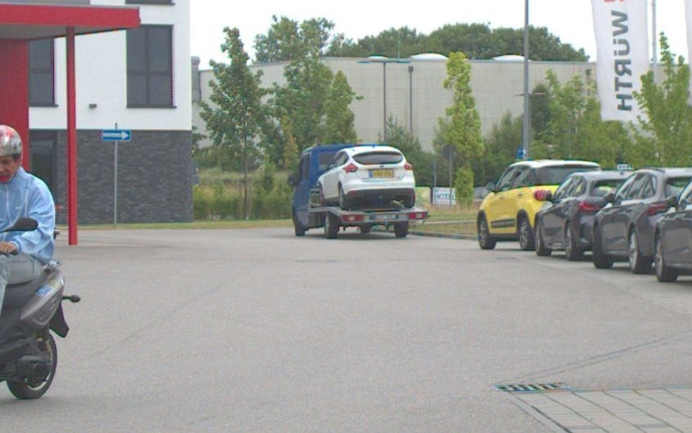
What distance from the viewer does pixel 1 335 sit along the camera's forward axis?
17298 mm

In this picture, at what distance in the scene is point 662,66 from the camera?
223ft

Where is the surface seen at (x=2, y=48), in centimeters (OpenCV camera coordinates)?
(-680, -329, 5552)

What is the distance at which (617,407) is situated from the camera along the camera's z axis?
57.1 ft

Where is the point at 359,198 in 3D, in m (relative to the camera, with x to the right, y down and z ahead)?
(0.33, -0.44, 70.05)

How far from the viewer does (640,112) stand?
6804 cm

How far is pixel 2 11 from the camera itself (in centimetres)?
5046

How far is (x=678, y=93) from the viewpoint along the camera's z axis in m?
63.5

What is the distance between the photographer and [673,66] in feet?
222

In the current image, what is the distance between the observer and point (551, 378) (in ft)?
64.4

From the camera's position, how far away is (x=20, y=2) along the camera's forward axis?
50.7 meters
